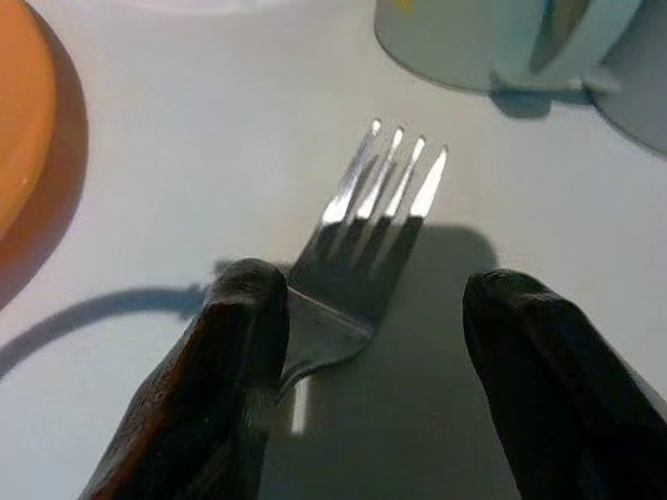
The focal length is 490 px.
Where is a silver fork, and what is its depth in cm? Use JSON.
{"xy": [344, 277], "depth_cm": 12.6}
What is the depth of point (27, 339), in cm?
11.0
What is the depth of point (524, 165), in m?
0.16
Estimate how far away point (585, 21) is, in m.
0.12
